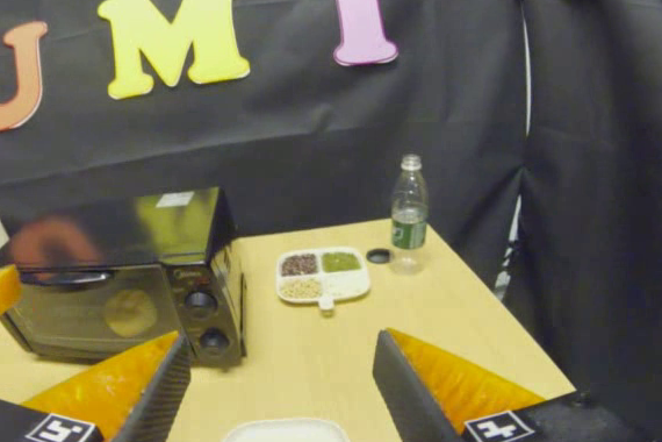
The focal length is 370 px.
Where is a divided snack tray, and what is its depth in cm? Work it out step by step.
Location: (323, 278)
Edges: (275, 278), (368, 278)
Span in pixels = 368 − 275 = 93 px
Real span ≈ 15.0 cm
Distance = focal length × real span / span in pixels = 370 × 15.0 / 93 = 59.7 cm
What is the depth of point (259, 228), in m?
0.932
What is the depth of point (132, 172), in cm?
87.1
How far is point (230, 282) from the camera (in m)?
0.447
